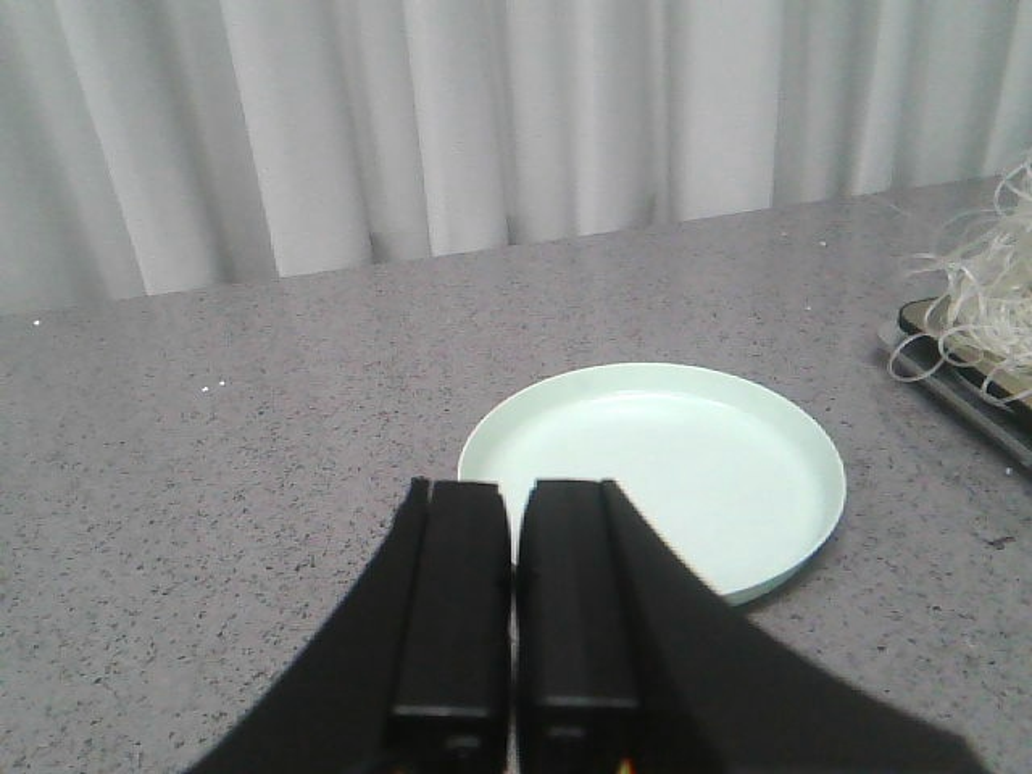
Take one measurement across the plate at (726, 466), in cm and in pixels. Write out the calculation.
Real size ≈ 18.4 cm
Edges: (473, 433), (841, 511)
Size in pixels = √((841 - 473)² + (511 - 433)²) = 376 px
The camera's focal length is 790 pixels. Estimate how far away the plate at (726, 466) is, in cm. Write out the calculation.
Distance = focal length × real size / size in pixels = 790 × 18.4 / 376 = 38.7 cm
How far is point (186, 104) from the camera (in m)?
0.664
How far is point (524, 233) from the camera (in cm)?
75.9
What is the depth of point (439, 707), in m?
0.072
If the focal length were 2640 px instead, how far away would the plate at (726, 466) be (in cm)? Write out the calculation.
Distance = focal length × real size / size in pixels = 2640 × 18.4 / 376 = 129.2 cm
